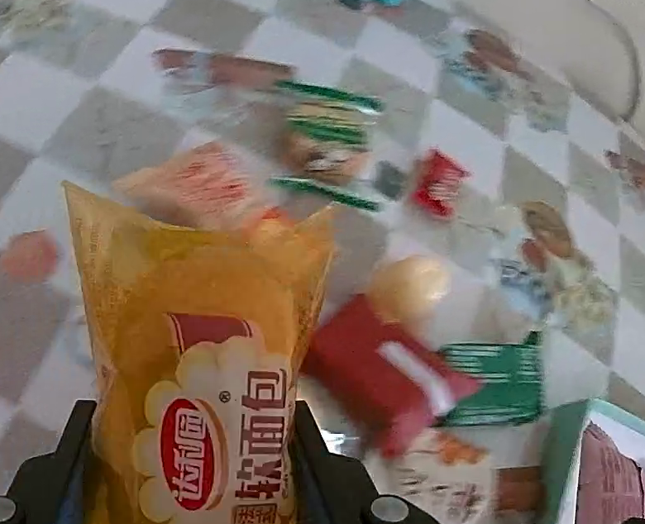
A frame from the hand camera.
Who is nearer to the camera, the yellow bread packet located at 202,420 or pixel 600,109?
yellow bread packet located at 202,420
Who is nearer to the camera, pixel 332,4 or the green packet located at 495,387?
green packet located at 495,387
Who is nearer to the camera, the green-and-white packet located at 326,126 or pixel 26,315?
pixel 26,315
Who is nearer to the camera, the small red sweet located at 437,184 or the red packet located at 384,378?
red packet
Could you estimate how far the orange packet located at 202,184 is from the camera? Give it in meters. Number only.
0.227
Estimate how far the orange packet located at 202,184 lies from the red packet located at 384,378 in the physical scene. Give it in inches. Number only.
4.8
